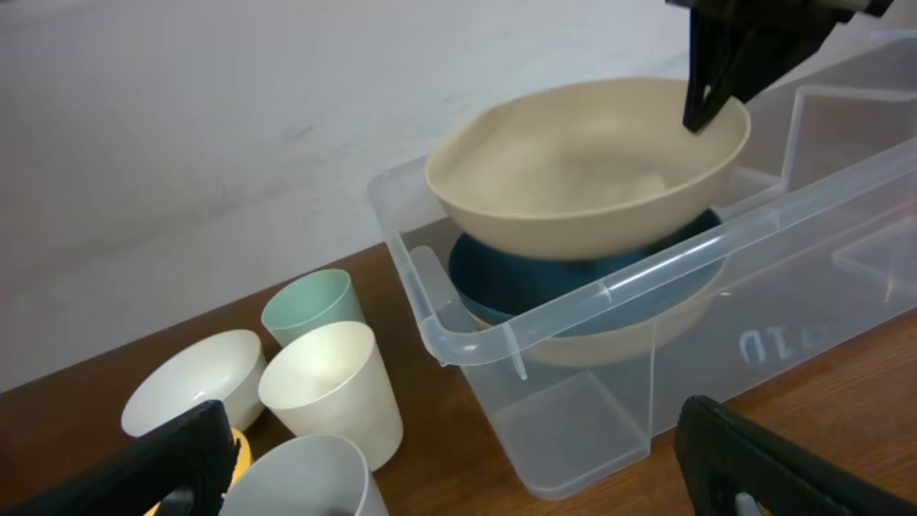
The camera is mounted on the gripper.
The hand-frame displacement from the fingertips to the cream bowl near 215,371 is 233 millimeters to the left, 218 millimeters down and 277 millimeters forward.
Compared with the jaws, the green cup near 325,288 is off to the left.
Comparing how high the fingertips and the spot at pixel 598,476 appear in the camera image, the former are higher.
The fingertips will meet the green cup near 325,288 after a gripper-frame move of 115 millimeters to the left, 126 millimeters down and 277 millimeters forward.
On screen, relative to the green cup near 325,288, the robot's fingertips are lower.
